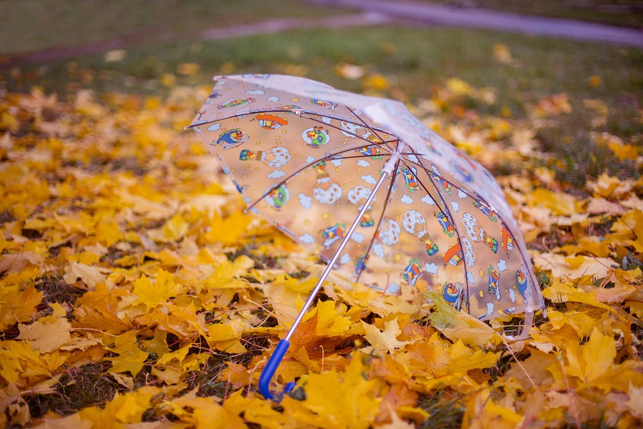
- What's the spatial distance between the yellow maple leaf near (x=460, y=324) and the blue umbrella handle near (x=272, y=370)?
- 35.2 cm
- nearer the camera? the blue umbrella handle near (x=272, y=370) or the umbrella rib near (x=451, y=219)
- the blue umbrella handle
- Quick one: depth of the umbrella?
- 105.5 cm
- How far do you reckon the umbrella near (x=370, y=195) is from pixel (x=79, y=230)?
- 74.6 cm
